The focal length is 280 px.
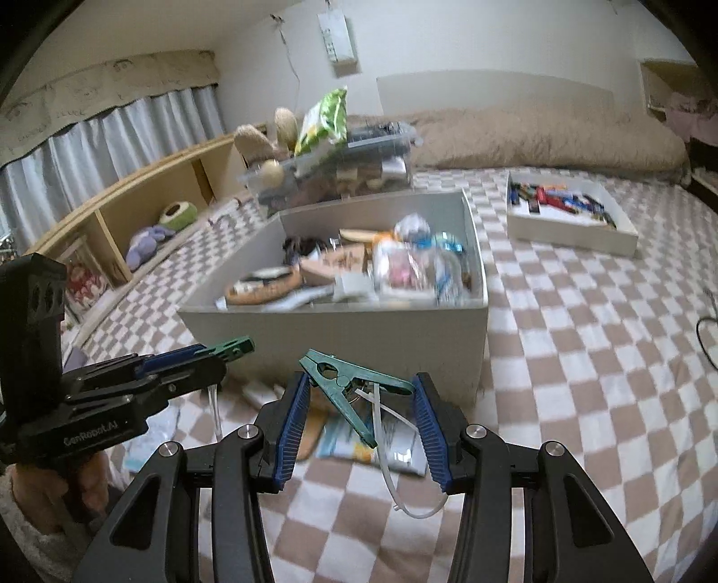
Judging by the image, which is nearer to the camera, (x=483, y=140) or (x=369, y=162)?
(x=369, y=162)

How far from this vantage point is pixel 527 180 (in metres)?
0.58

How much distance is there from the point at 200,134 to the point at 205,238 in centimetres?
75.8

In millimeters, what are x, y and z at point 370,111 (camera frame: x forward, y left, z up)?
(1039, -43, 904)

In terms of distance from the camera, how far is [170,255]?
72.5 centimetres

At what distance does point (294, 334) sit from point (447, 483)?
0.575ft

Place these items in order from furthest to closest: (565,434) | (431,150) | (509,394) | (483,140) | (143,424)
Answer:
(431,150) → (483,140) → (509,394) → (565,434) → (143,424)

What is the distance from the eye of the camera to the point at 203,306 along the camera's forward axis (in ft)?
0.98

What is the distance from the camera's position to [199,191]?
3.494ft

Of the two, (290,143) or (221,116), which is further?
(221,116)

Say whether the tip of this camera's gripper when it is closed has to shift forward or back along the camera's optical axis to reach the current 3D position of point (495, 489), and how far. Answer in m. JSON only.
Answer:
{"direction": "back", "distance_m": 0.079}

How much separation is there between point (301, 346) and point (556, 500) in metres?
0.21

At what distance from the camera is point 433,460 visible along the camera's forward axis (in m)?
0.08

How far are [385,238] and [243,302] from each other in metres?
0.17

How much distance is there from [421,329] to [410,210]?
25.9 centimetres

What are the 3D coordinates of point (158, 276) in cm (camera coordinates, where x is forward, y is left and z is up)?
(62.3, 56.9, 9.1)

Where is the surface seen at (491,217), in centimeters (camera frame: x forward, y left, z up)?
(50.7, -27.0, 19.0)

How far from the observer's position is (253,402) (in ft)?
0.87

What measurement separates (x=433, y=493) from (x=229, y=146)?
1310 millimetres

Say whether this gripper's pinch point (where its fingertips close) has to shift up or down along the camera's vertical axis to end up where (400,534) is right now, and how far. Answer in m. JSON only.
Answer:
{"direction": "down", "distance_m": 0.125}

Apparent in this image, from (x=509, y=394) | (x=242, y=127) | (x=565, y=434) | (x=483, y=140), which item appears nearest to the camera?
(x=565, y=434)

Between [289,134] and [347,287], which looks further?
[289,134]

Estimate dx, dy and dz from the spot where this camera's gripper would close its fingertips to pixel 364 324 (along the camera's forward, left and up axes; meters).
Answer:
(0.061, -0.001, 0.026)

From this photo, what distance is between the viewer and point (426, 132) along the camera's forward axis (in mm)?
845

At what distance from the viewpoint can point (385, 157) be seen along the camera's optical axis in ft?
1.55

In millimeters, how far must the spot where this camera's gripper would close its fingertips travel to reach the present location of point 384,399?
78

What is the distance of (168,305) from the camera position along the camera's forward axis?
0.49 m
